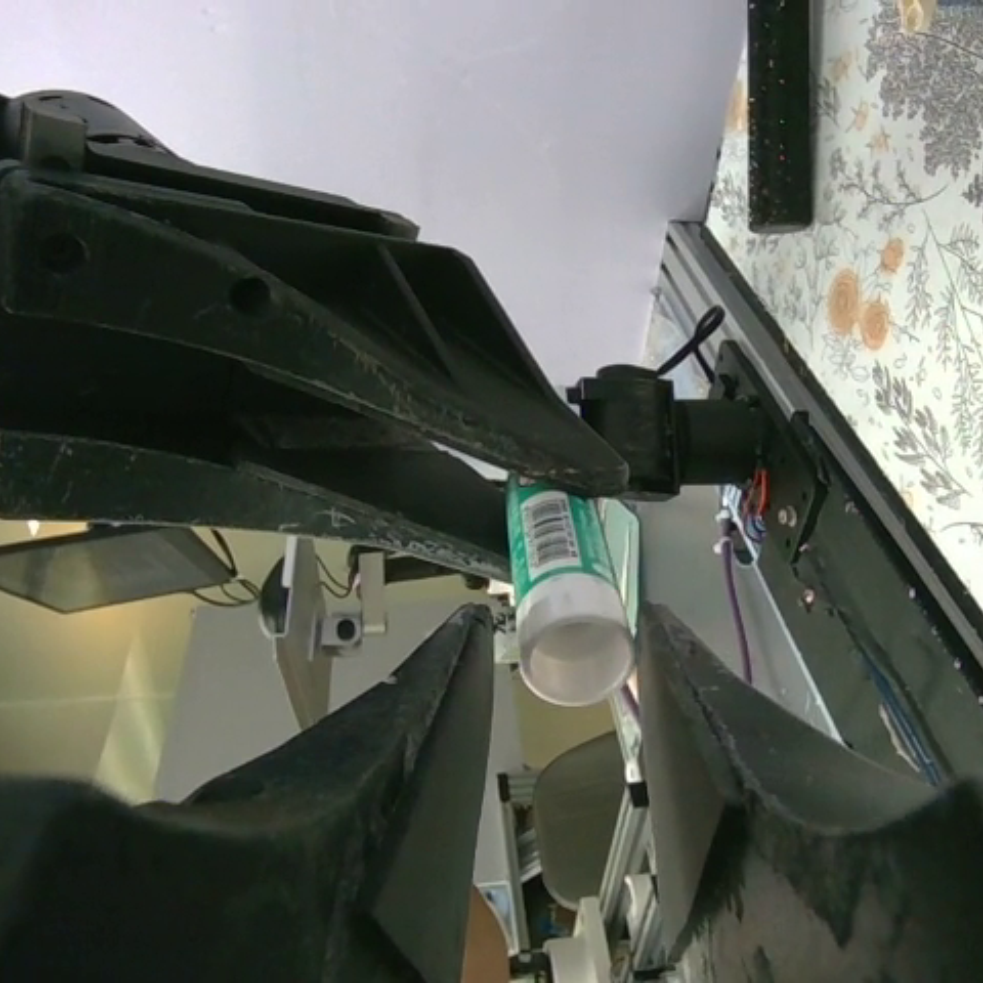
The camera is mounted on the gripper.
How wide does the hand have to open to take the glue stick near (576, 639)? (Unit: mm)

Roughly 17 millimetres.

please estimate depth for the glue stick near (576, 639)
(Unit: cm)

Roughly 14.7 centimetres.

